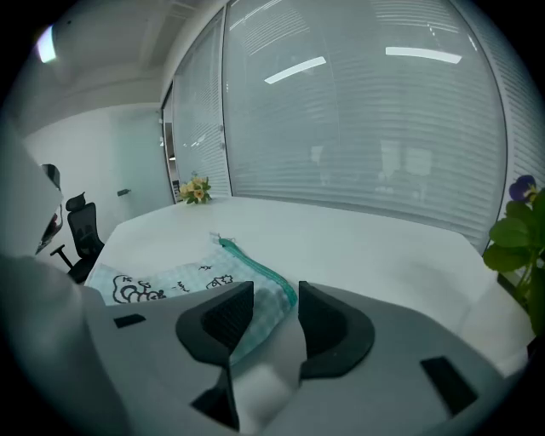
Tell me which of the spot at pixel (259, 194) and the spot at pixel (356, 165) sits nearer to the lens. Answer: the spot at pixel (356, 165)
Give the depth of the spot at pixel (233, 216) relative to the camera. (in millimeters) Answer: about 379 millimeters
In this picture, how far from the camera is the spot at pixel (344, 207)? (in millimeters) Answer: about 378 millimeters
